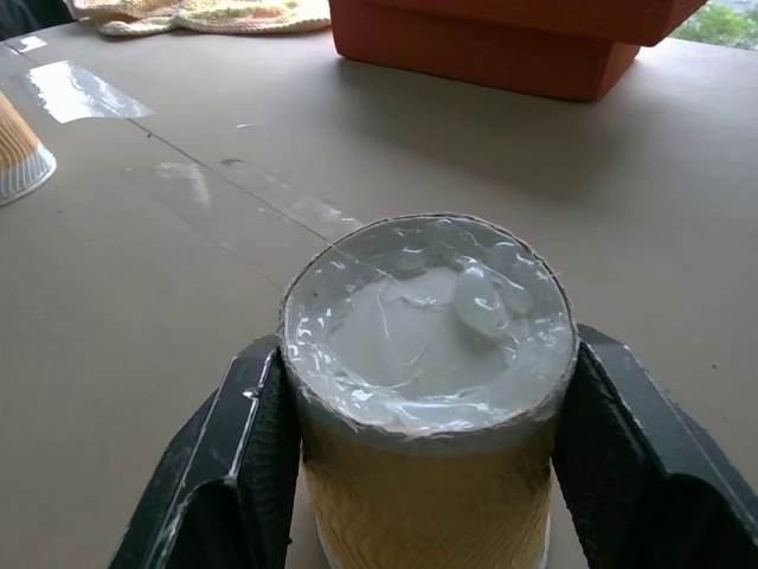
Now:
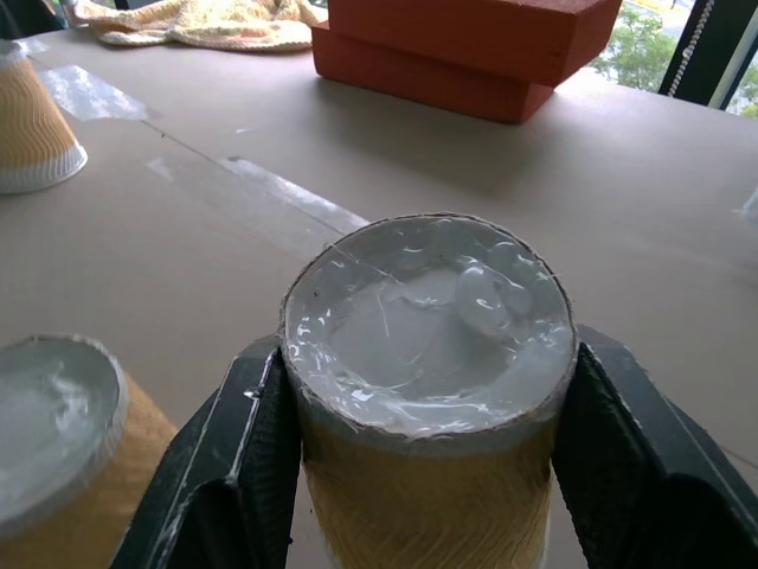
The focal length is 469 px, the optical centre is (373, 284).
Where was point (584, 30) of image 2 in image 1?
out of view
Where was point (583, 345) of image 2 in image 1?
on the gripper
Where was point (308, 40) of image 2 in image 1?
[327, 16]
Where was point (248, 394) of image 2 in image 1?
on the gripper
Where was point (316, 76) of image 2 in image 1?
[338, 57]
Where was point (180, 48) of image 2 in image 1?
[186, 35]
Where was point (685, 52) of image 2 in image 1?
out of view
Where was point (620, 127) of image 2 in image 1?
[734, 99]
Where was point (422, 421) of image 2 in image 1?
moved
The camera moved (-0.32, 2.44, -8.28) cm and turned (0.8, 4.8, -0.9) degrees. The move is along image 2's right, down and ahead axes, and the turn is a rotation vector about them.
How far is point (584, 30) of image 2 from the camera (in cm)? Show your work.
In image 1: out of view, so can't triangulate
Depth by eye ≈ 35.1 cm
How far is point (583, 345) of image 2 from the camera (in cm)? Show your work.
In image 1: it moves with the camera, so can't triangulate
Depth by eye ≈ 7.9 cm
